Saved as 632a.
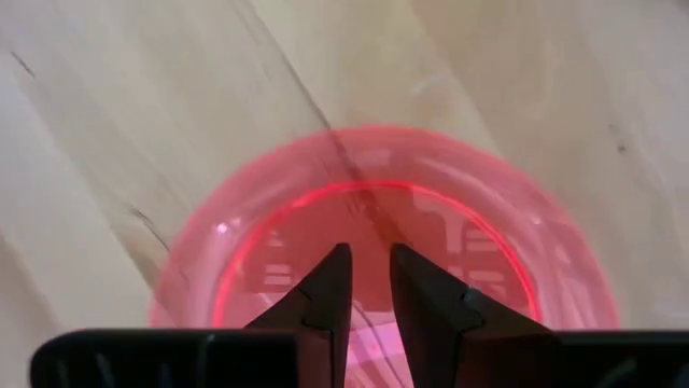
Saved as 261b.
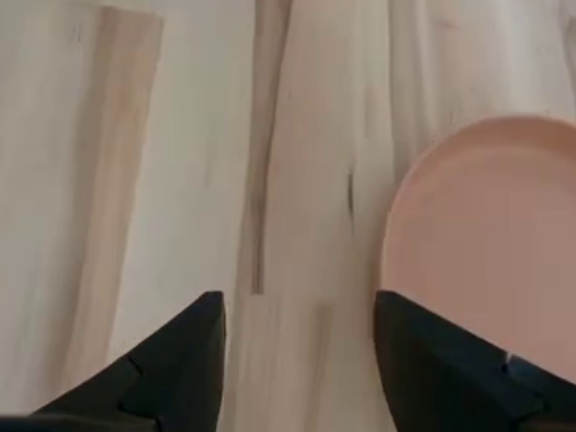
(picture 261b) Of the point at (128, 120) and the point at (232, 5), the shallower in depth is the point at (128, 120).
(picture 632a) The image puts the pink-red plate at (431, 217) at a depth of 0.13m.
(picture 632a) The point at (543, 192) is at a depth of 0.13m.
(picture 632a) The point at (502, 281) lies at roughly 0.13m from the camera.
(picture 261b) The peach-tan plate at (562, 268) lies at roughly 0.24m from the camera.
